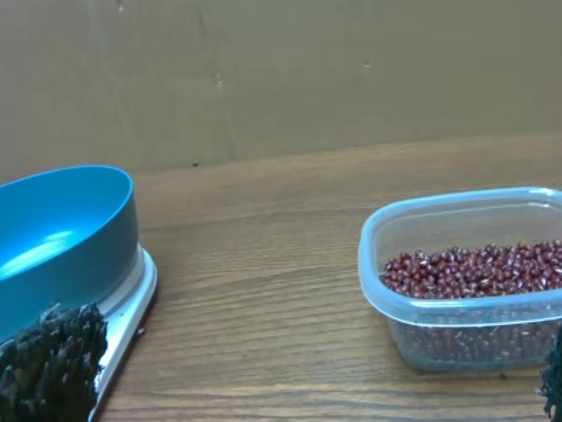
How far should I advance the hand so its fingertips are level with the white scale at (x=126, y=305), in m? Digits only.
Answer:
0.209
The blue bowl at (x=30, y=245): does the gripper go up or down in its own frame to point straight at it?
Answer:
down
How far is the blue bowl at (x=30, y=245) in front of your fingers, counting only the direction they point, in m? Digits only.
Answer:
0.267
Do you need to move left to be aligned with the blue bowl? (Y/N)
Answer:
Y
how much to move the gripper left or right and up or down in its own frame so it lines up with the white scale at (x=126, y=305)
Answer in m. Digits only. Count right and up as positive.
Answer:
-0.163, -0.181
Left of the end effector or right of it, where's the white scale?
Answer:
left
